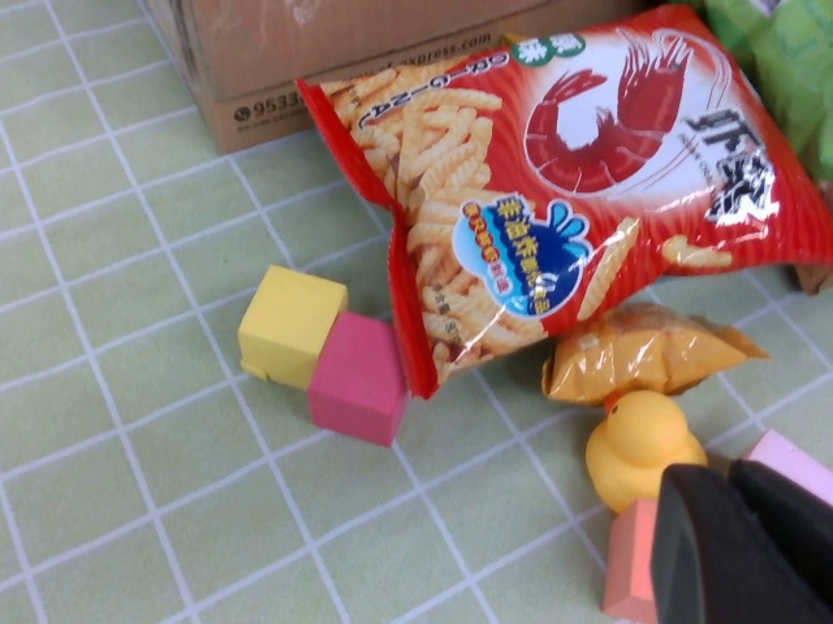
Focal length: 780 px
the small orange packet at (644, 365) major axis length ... 84 millimetres.
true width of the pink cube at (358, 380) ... 38 millimetres.
